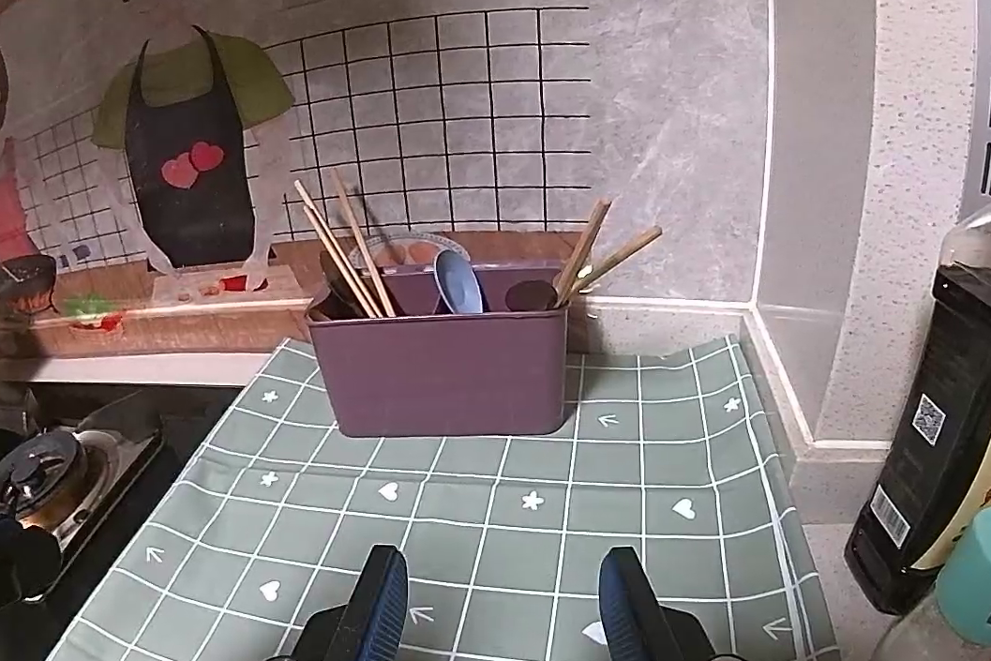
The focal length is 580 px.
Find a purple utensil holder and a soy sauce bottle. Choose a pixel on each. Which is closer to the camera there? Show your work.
Purple utensil holder: pixel (424, 369), depth ~ 41.1 cm
Soy sauce bottle: pixel (971, 415), depth ~ 19.7 cm
Depths: 19.7 < 41.1
Answer: soy sauce bottle
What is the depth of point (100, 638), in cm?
28.2
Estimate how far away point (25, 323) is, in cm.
64.3
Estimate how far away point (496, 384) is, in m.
0.42
